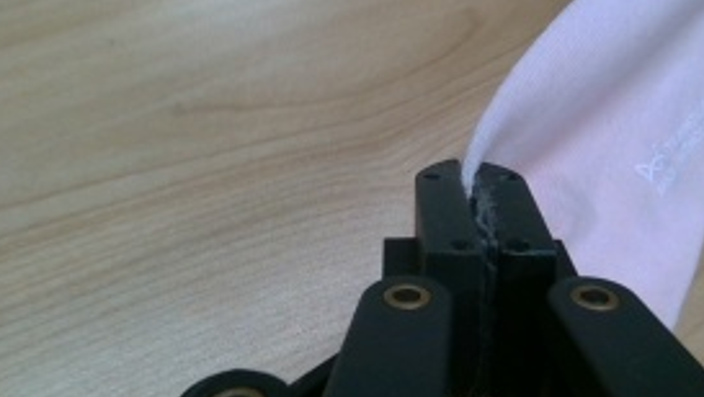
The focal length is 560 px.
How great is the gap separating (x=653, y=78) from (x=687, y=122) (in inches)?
0.65

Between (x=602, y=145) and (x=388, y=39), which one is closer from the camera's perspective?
(x=602, y=145)

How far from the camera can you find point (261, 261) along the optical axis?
0.140 metres

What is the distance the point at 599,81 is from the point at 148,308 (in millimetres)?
120

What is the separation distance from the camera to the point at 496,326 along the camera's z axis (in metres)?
0.082

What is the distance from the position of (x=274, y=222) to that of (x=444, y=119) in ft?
0.189

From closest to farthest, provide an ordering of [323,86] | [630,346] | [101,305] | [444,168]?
[630,346] → [444,168] → [101,305] → [323,86]

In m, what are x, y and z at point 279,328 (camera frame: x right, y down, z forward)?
(-0.017, 0.031, 0.134)

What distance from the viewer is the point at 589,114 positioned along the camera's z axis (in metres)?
0.140

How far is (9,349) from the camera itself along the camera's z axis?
5.06 inches

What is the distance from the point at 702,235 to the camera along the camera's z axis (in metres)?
0.146

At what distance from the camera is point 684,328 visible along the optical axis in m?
0.136

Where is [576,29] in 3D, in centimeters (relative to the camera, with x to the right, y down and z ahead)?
(5.2, -3.9, 12.5)

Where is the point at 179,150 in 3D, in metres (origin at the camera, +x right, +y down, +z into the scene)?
(-0.045, -0.012, 0.152)

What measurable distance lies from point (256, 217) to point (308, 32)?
0.206 feet

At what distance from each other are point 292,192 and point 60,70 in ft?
0.238

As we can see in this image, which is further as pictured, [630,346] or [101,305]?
[101,305]

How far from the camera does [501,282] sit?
8.1 centimetres

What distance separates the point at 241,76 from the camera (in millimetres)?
164

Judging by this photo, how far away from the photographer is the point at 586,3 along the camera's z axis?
13.0 cm

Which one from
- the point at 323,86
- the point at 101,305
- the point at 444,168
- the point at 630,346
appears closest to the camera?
the point at 630,346

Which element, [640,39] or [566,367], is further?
[640,39]

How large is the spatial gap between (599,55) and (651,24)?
0.025 meters
